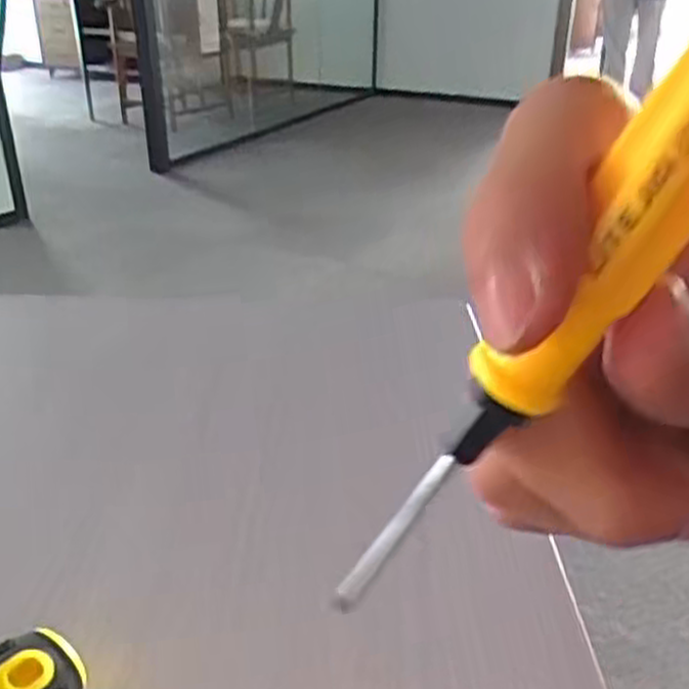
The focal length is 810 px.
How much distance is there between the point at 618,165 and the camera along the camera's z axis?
0.371 ft

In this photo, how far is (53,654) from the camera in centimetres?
22.5

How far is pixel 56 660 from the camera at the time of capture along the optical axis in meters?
0.224

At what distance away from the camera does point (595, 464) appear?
0.134m
